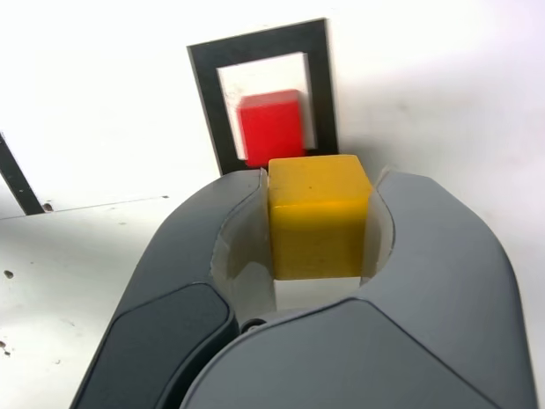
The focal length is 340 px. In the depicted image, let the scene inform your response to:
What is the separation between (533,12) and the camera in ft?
0.729

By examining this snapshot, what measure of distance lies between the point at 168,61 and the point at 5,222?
0.735ft

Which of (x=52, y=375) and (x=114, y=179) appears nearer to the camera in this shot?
(x=114, y=179)

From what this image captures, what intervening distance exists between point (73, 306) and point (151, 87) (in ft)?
0.844

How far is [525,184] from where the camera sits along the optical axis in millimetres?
277

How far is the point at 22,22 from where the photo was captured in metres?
0.236

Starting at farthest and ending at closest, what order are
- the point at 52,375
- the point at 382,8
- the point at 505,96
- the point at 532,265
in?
1. the point at 52,375
2. the point at 532,265
3. the point at 505,96
4. the point at 382,8

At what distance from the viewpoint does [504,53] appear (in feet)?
0.766

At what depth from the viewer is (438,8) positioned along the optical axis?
22.3 cm

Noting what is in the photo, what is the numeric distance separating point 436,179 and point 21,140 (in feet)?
1.115

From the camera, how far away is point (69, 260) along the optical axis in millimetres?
333

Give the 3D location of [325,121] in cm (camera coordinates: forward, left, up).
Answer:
(26.0, -4.0, 6.2)

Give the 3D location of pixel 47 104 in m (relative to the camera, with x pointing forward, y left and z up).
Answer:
(0.262, 0.174, 0.078)

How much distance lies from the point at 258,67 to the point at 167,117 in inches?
3.12

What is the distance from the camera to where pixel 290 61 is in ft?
0.791

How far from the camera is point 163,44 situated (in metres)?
0.239

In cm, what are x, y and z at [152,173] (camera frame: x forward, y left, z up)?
(28.6, 10.0, 2.6)

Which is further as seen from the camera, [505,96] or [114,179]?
[114,179]

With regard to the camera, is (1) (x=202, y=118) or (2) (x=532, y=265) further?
(2) (x=532, y=265)

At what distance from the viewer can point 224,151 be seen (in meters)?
0.274

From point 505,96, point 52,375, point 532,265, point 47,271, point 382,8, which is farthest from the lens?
point 52,375

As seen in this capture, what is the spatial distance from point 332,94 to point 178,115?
0.384 ft

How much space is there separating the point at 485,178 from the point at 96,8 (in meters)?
0.315
